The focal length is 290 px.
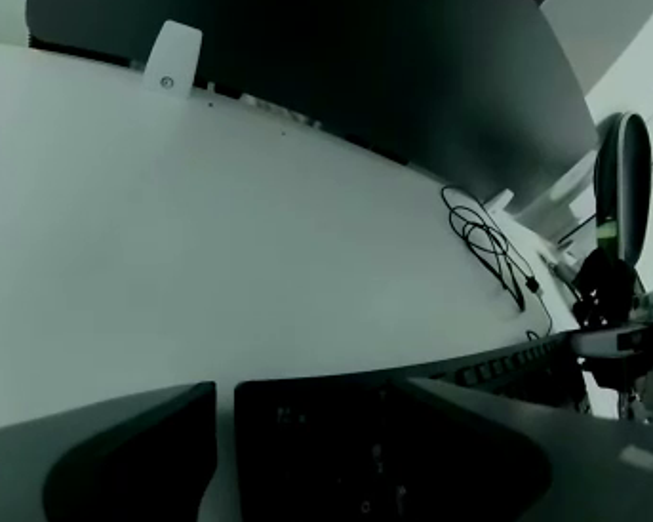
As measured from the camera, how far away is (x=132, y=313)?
107mm

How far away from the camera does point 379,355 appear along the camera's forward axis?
17.1cm

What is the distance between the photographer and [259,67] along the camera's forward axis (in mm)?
222

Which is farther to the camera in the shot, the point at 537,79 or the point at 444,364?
the point at 537,79

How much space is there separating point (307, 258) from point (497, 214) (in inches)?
21.39

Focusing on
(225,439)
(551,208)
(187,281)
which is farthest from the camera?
(551,208)

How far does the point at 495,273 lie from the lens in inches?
13.23

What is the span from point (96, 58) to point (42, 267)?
0.217 meters

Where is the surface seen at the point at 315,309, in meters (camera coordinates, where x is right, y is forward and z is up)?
(-0.006, 0.164, -0.028)

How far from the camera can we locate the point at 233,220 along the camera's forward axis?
0.551 feet

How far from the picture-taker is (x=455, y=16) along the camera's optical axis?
21.0cm

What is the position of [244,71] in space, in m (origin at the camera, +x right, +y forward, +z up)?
(-0.072, 0.220, 0.171)

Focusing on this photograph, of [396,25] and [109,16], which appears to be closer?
[109,16]

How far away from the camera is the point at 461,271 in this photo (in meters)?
0.298

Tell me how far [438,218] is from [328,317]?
24.4 cm

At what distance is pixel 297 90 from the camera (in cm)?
25.2

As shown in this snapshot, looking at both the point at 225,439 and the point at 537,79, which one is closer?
the point at 225,439

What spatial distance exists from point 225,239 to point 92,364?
93mm

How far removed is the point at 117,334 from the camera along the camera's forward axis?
10.0cm

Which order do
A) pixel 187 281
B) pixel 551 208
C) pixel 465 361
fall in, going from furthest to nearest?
pixel 551 208 → pixel 465 361 → pixel 187 281

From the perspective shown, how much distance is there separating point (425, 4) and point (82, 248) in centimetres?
31.9

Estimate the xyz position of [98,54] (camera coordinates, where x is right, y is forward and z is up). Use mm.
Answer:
(-200, 171, 182)

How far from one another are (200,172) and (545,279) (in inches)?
25.52
